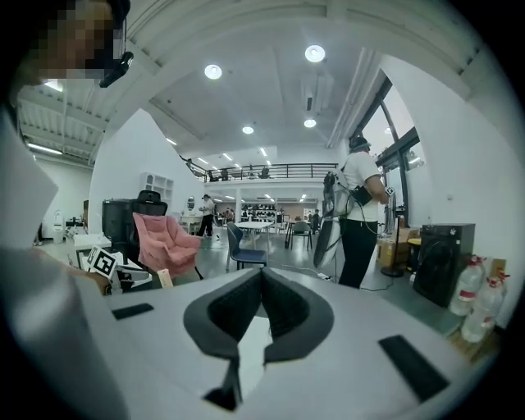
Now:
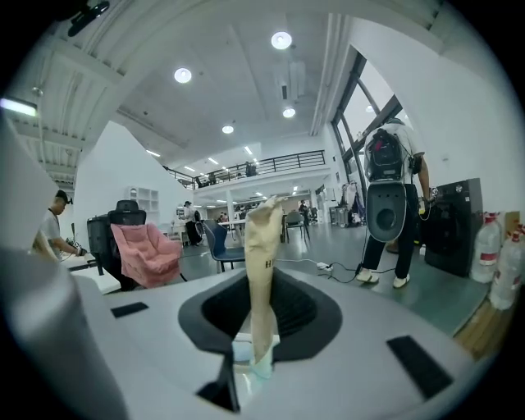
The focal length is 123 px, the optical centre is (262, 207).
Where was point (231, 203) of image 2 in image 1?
[240, 201]
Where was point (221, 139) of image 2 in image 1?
[239, 138]
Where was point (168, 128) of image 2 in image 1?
[189, 119]
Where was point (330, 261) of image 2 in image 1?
[330, 273]
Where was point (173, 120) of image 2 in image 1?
[195, 111]
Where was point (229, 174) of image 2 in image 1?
[241, 172]
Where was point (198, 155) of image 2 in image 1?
[214, 149]
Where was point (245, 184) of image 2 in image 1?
[256, 185]
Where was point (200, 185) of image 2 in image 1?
[212, 179]
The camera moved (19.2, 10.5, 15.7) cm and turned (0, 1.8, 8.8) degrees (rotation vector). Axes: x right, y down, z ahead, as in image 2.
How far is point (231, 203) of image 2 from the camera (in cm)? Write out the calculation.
In image 1: (240, 201)
Lens distortion: small
Corrected for the turn = (240, 201) rotated by (0, -1.8, -8.8) degrees = (235, 205)
Parallax in x = 235 - 231 = 4 px, too small to triangulate
Estimated depth ≈ 625.1 cm
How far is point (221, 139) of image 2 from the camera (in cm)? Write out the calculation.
In image 1: (239, 138)
Lens distortion: too large to triangulate
Estimated depth ≈ 644.4 cm
